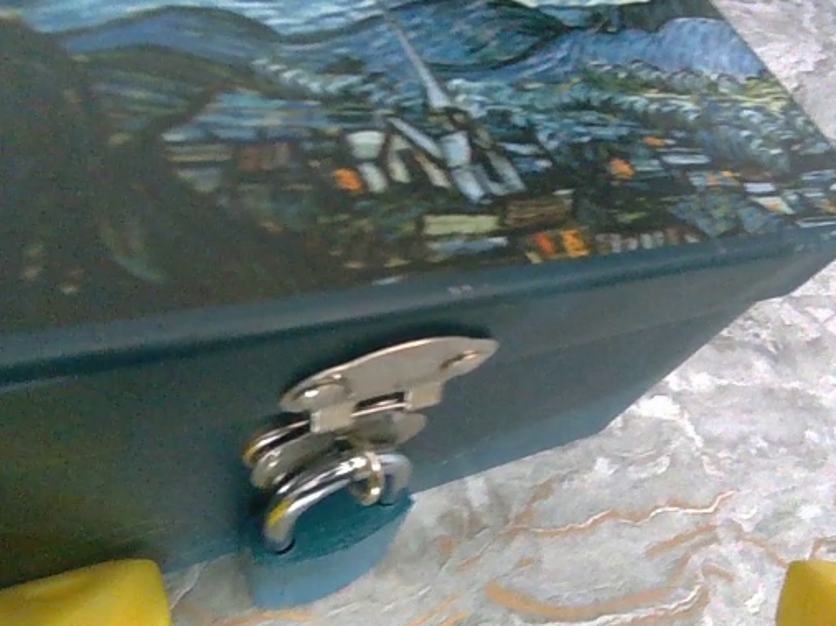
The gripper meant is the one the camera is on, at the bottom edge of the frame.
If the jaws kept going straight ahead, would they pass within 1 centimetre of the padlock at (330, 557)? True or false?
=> false
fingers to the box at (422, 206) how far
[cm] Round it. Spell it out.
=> six centimetres
